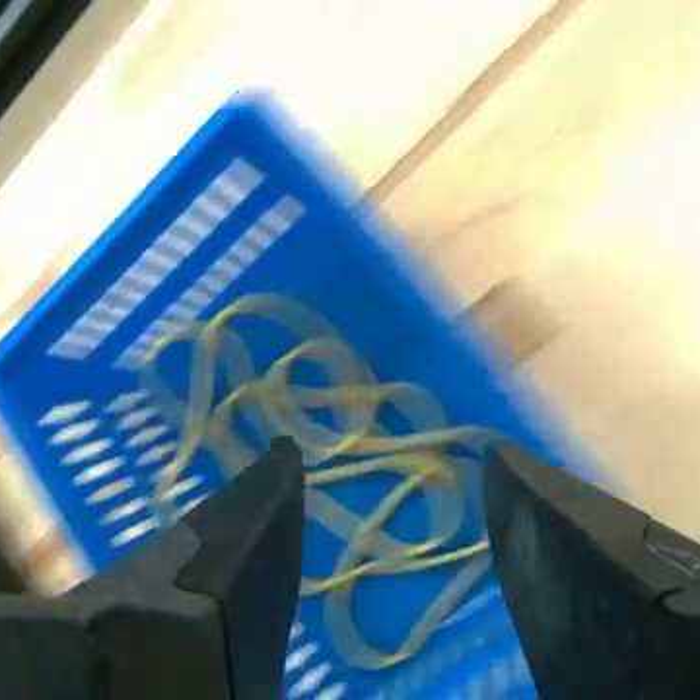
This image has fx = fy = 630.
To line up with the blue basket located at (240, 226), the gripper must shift left.
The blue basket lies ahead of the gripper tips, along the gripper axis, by 87mm.
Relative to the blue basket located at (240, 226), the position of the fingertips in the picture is lower.
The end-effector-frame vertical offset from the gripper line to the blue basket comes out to 28mm up.
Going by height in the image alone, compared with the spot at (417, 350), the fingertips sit lower.
